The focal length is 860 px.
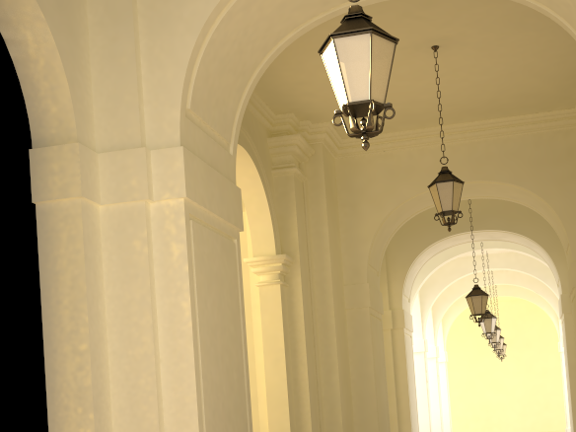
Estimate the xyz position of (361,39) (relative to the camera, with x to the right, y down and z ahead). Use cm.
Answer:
(44, -102, 533)

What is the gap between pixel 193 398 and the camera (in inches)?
275

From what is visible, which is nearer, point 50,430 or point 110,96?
point 50,430

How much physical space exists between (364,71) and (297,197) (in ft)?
29.8

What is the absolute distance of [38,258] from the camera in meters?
7.15

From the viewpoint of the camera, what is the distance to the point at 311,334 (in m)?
14.1

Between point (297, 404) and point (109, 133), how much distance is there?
7.21 m

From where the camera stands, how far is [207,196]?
7.82 meters

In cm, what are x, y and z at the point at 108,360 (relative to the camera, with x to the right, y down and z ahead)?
(-147, 119, 714)

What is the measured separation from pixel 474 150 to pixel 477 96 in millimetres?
1505

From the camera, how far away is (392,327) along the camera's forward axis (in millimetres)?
19524

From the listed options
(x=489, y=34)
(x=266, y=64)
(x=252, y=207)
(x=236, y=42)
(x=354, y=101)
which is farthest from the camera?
(x=252, y=207)

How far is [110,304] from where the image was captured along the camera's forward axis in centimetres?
723

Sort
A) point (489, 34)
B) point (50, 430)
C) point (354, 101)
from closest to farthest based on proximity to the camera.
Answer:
point (354, 101) < point (50, 430) < point (489, 34)

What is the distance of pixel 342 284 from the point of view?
15.5m

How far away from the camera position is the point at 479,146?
50.6ft

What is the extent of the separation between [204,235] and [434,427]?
2556cm

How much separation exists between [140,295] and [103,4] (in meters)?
2.47

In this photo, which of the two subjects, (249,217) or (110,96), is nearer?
(110,96)

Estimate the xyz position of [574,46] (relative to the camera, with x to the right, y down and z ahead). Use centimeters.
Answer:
(403, -235, 1244)

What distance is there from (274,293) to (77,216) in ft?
22.3

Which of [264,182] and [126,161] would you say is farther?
[264,182]

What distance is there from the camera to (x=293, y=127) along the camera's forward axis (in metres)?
14.8
